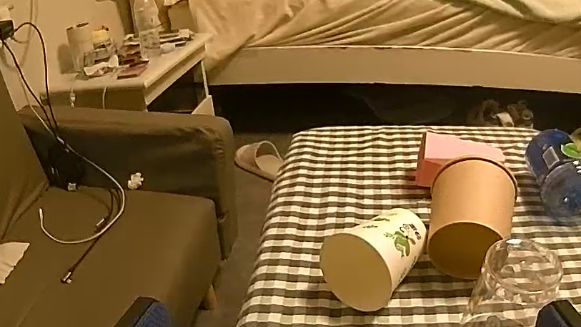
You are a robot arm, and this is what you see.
**Looking through the camera, which side of the white paper cup @ 366,260 does the brown paper cup @ 474,192 sit on, right or left?**
right

**Is the pink box @ 438,143 most distant from the left or right edge of the photo?**
left

**Which way could the white paper cup @ 366,260 slide in the image and risk hitting the blue bottle @ 569,185, left or right?**
right

**Would the brown paper cup @ 474,192 survive a crop that discards the right half of the image?**
no

